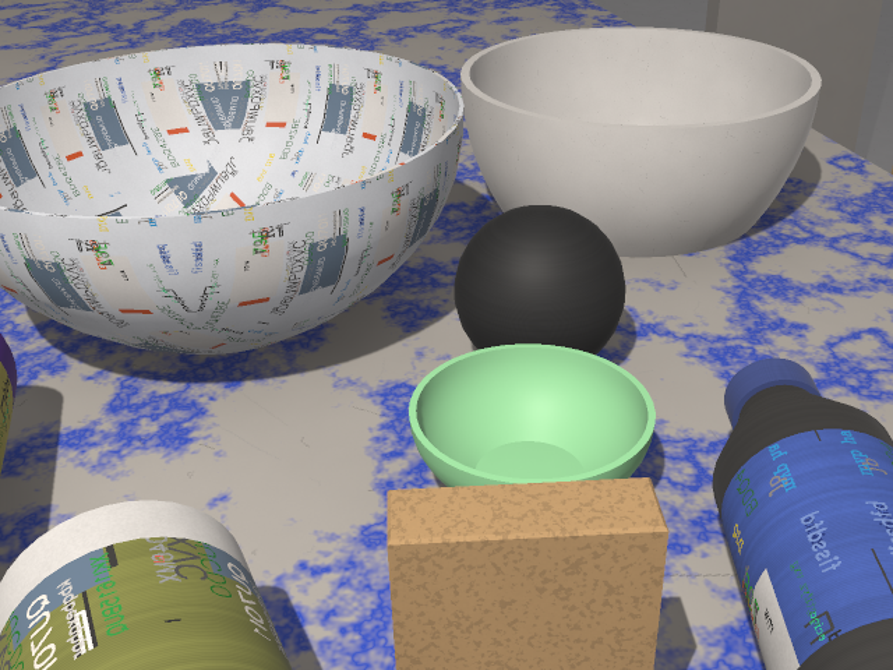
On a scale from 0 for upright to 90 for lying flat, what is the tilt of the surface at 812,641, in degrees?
around 36 deg
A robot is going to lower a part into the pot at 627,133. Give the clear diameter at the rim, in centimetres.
around 17.1 cm
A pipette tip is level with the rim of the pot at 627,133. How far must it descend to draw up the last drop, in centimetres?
around 6.9 cm
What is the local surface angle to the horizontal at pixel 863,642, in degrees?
around 33 deg
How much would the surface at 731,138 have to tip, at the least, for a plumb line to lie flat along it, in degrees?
around 2 deg
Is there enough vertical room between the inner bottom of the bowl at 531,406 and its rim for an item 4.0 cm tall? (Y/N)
N
